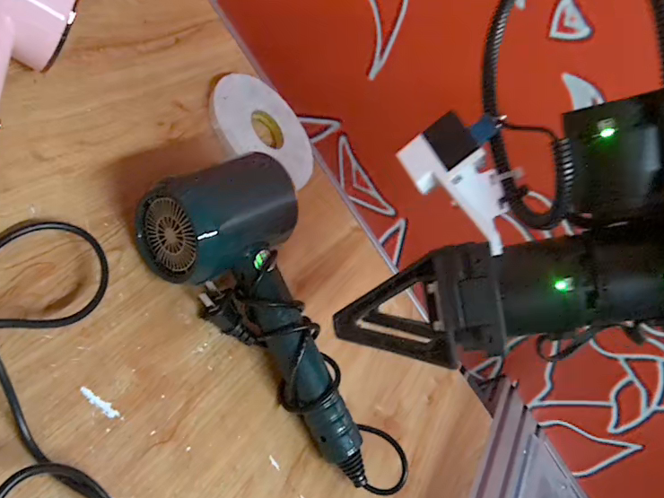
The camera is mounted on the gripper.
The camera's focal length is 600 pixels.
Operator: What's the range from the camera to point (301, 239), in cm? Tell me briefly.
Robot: Point (301, 239) has a depth from the camera of 64.2 cm.
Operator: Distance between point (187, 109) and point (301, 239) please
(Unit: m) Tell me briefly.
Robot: A string stretched from point (187, 109) to point (301, 239) would measure 0.184 m.
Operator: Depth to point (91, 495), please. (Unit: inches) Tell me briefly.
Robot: Seen from the camera, point (91, 495) lies at a depth of 14.3 in.
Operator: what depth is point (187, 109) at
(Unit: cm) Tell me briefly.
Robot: Seen from the camera, point (187, 109) lies at a depth of 66.3 cm.
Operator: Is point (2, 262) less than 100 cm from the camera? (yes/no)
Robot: Yes
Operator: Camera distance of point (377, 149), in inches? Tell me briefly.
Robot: Point (377, 149) lies at roughly 27.5 in from the camera.
